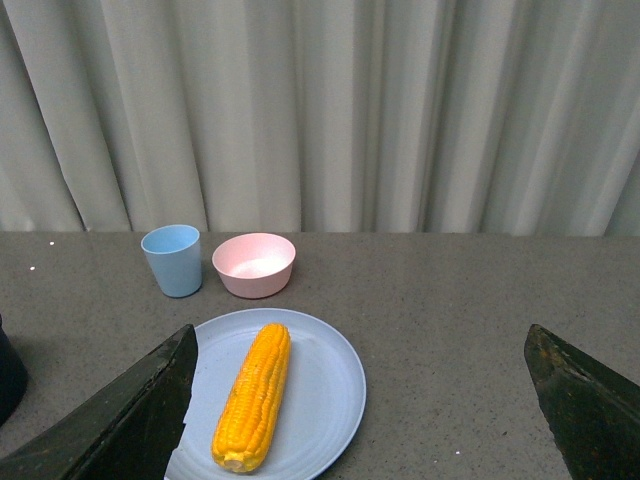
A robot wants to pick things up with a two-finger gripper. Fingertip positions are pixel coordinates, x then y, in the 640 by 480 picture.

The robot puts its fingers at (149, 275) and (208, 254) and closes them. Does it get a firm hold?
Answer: Yes

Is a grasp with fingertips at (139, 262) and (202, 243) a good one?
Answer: Yes

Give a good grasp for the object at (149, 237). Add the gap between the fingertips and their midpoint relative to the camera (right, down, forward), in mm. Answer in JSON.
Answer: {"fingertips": [[140, 263], [207, 249]], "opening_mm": 90, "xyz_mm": [-204, 16, 556]}

